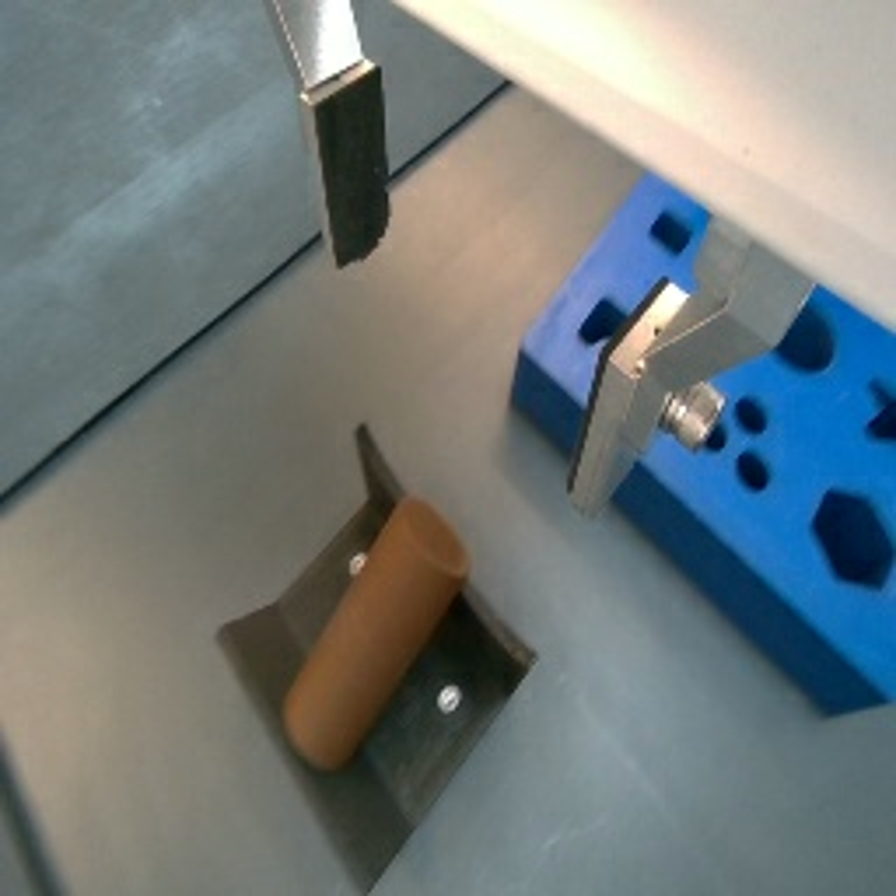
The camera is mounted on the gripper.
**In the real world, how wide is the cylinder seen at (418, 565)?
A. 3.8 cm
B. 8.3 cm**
A

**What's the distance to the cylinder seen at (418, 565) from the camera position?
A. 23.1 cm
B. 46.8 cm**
A

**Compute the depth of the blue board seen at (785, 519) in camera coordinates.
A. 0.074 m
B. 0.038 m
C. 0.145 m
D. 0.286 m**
D

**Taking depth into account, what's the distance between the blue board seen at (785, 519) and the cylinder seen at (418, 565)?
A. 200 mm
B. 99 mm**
A

